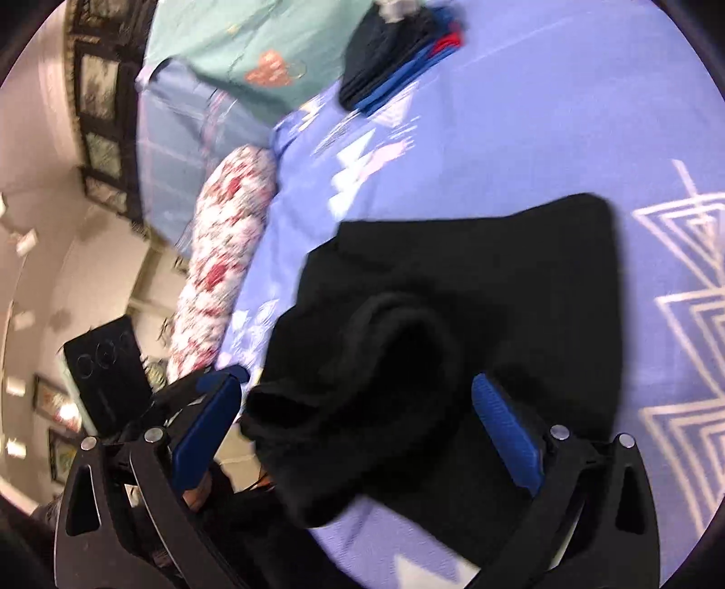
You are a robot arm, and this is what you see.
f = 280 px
**Question:** When you look at this photo, can you tell me which of the two, the spot at pixel x=326, y=191 or the spot at pixel x=295, y=189, is positioned farther away from the camera that took it?
**Answer:** spot at pixel x=295, y=189

**Question:** The spot at pixel x=509, y=218 further away than the spot at pixel x=370, y=80?
**Answer:** no

**Question:** The spot at pixel x=140, y=243 is how far from the camera, in centimeters? Number only.
**Answer:** 181.4

**Question:** Relative to the camera, is the spot at pixel x=233, y=260 farther off than the spot at pixel x=449, y=109?
**Answer:** yes

